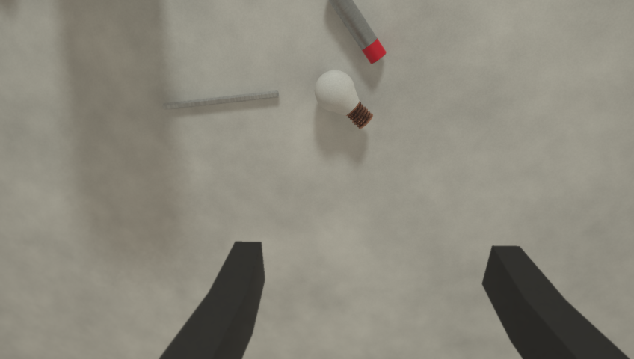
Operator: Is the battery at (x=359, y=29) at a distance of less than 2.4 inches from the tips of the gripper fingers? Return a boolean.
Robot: False
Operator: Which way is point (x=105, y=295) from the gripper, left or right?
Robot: Left.
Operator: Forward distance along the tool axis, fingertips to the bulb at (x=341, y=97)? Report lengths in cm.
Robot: 10.5 centimetres.
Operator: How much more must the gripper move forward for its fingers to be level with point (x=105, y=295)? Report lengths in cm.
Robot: 13.6 centimetres.
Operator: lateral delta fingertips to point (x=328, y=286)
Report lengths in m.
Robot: Left: 0.014 metres.
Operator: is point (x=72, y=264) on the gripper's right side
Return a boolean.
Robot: False
